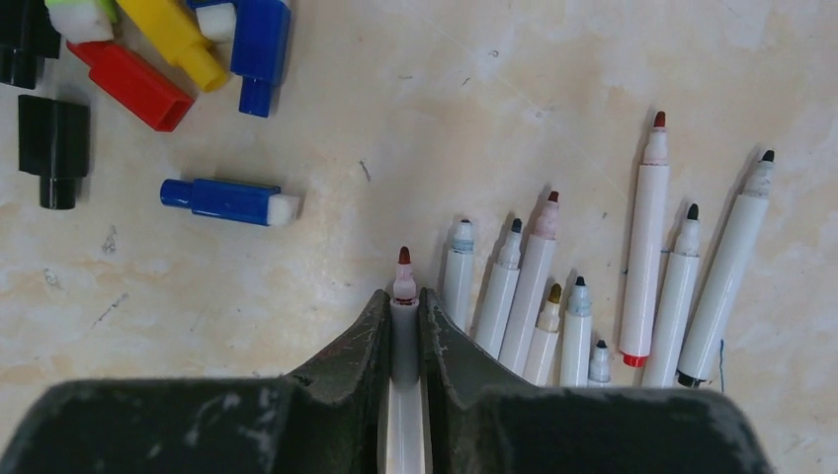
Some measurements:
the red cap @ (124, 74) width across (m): 0.014
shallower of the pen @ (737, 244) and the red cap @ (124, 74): red cap
